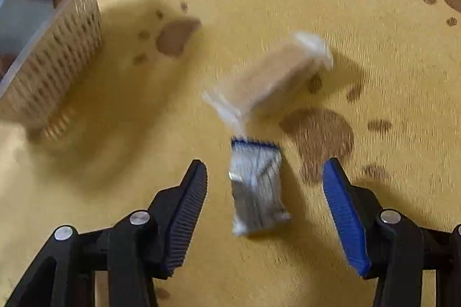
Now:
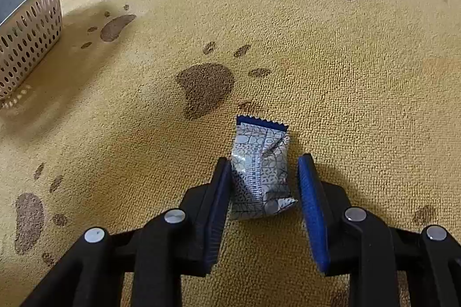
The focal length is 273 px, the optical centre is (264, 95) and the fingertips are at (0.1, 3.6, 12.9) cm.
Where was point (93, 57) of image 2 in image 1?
[155, 79]
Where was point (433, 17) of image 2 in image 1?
out of view
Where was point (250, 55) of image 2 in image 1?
[365, 101]
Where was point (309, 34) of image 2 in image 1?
[421, 74]
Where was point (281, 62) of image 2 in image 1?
[400, 113]
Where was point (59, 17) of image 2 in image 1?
[100, 23]
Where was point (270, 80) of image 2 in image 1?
[392, 136]
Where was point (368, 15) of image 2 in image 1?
out of view
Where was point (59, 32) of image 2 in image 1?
[101, 41]
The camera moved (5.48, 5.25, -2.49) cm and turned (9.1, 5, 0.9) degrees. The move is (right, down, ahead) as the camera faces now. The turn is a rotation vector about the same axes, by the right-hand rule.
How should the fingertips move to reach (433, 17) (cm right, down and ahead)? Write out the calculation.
Same point in image 1: out of view, so can't triangulate
Depth by eye: about 18.7 cm
Right of the camera: about 14.0 cm
Down from the camera: about -6.4 cm
Offset = (right, down, depth) - fingertips = (14.0, -6.4, 18.7) - (0.1, 3.6, 12.9) = (13.9, -10.0, 5.8) cm
Would closing now pinch that exact spot? no
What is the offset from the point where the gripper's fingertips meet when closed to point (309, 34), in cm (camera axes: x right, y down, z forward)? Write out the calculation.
Same point in image 1: (421, 74)
Lens distortion: too large to triangulate
Depth by eye: about 18.5 cm
Right of the camera = (x - centre x) * depth / focal length = (309 - 264) * 18.5 / 273 = 3.0 cm
Down from the camera = (y - centre y) * depth / focal length = (34 - 95) * 18.5 / 273 = -4.1 cm
Offset = (right, down, depth) - fingertips = (3.0, -4.1, 18.5) - (0.1, 3.6, 12.9) = (2.9, -7.7, 5.6) cm
Would closing now pinch that exact spot? no
